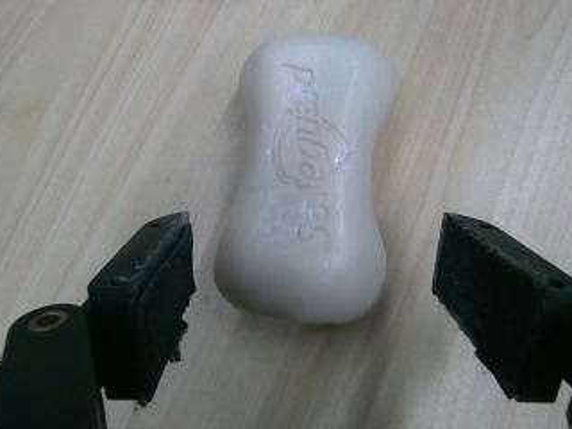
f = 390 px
Quick one: depth of the surface at (399,365)? roughly 126mm
Quick one: depth of the surface at (99,294)? roughly 66mm
Quick one: depth of the surface at (367,410)? roughly 124mm
